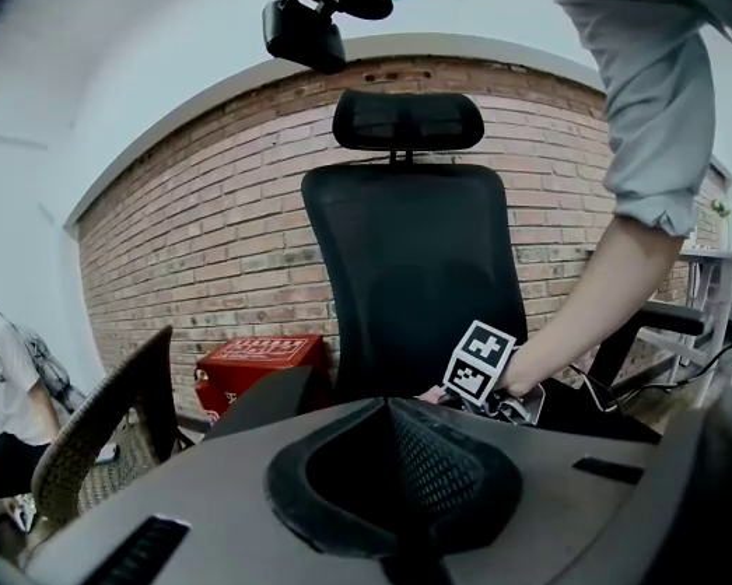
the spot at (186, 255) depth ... 733 mm
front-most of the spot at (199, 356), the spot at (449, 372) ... The spot at (449, 372)
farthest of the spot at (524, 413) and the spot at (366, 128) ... The spot at (366, 128)
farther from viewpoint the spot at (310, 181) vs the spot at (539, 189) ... The spot at (539, 189)
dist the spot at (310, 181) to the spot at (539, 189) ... 724 mm
